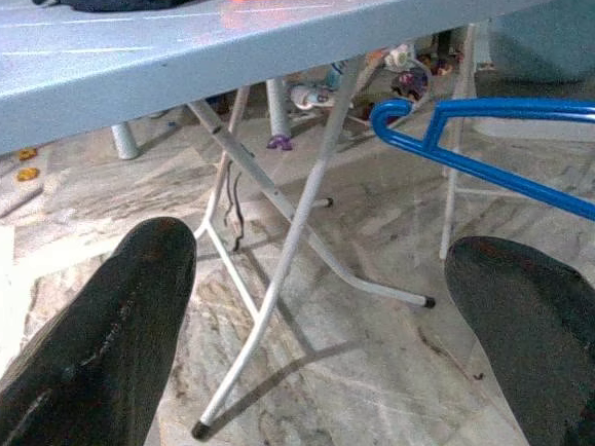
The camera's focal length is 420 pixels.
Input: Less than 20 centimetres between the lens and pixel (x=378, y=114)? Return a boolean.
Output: False
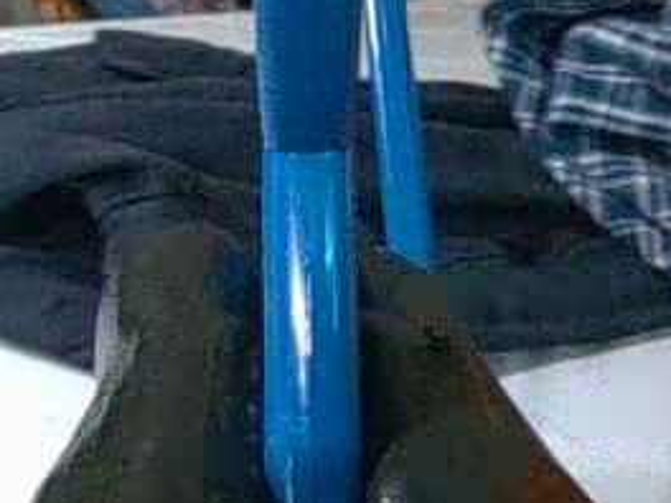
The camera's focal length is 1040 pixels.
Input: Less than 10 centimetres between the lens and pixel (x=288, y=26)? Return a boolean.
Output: True
